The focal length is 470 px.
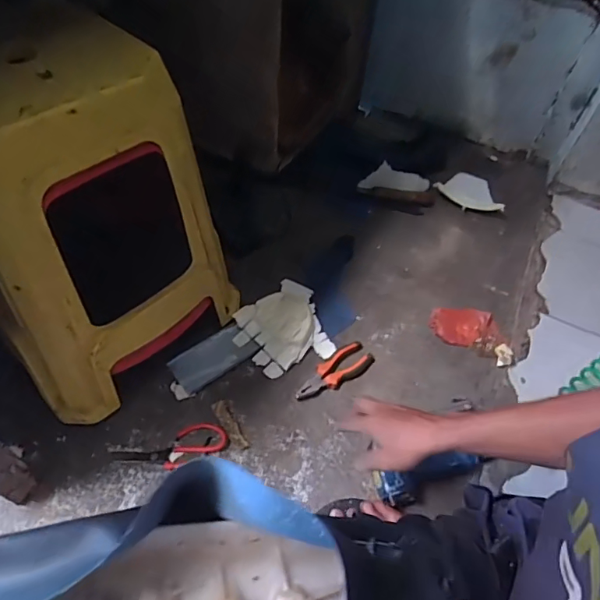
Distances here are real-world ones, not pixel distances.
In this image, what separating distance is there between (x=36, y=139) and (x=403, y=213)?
0.87 m

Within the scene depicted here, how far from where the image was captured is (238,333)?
0.87 metres

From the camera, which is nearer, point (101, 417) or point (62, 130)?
point (62, 130)

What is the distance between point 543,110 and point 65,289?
4.279 ft

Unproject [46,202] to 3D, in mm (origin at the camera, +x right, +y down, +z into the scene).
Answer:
(-271, -104, 503)

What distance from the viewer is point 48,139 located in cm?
47.7

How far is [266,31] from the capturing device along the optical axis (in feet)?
2.73

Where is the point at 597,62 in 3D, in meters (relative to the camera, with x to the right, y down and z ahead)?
(0.763, -0.609, 1.191)

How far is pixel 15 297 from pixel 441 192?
3.211ft

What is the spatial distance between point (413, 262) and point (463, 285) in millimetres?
120

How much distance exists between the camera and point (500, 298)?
3.419 ft

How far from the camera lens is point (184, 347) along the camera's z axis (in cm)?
83.9

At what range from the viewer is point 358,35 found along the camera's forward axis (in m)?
1.21

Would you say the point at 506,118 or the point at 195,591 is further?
the point at 506,118

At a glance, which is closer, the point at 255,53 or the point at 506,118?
the point at 255,53

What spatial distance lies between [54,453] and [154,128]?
0.51 m

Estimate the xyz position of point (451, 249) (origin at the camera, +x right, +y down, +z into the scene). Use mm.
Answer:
(358, -119, 1112)

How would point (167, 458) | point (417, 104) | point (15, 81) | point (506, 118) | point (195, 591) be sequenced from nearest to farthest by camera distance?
point (195, 591), point (15, 81), point (167, 458), point (506, 118), point (417, 104)

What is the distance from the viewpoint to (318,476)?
2.464ft

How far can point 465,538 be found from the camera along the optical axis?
48.8 centimetres

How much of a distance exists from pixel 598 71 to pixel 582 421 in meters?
1.14

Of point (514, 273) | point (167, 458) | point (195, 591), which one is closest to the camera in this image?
point (195, 591)

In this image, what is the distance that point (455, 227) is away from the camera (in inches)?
45.80
